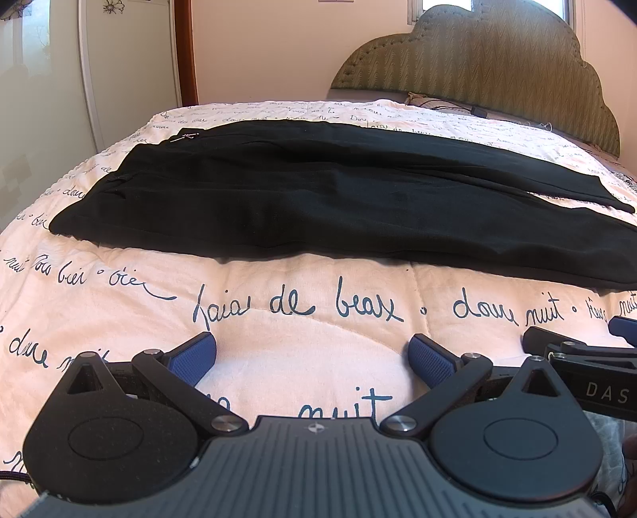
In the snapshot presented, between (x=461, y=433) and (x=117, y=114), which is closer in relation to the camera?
(x=461, y=433)

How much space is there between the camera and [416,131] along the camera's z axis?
1.505 feet

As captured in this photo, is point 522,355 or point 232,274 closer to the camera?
point 522,355

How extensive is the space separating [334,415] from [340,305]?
62 millimetres

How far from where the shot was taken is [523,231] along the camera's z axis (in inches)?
8.52

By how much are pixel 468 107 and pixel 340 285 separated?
153.1 centimetres

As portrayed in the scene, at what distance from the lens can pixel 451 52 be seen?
3.510 ft

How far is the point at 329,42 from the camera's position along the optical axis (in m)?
1.153

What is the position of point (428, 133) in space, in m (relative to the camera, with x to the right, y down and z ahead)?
(0.199, -0.239, 0.458)

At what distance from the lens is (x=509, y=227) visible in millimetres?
220

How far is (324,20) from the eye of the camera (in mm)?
1075

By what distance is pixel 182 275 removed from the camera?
169mm

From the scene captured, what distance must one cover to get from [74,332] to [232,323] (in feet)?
0.325

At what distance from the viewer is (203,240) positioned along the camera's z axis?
0.627ft

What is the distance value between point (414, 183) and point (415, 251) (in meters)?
0.121

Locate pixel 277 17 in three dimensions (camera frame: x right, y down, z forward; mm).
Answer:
(-187, -1249, 1073)

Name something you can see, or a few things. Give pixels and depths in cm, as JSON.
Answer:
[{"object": "pale pink quilt", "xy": [299, 311], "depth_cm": 15.3}, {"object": "white wardrobe", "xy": [120, 72], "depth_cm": 74.1}]

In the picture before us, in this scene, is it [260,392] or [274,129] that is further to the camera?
[274,129]
